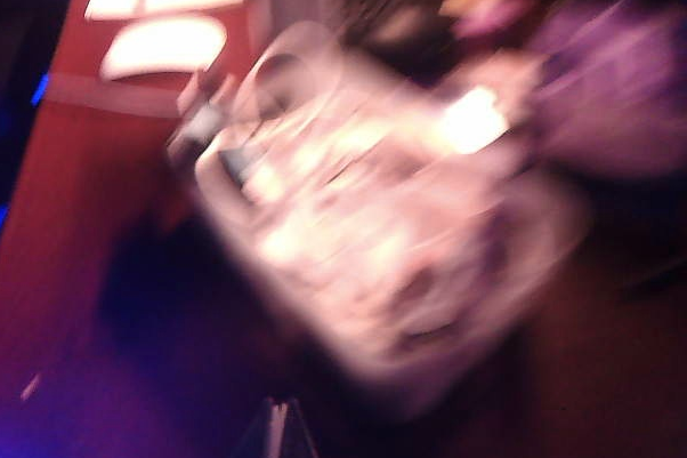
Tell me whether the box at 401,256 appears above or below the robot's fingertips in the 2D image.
above
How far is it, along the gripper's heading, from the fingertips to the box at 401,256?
0.143 m
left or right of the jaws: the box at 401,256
right
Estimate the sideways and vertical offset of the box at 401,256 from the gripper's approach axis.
0.042 m right; 0.072 m down
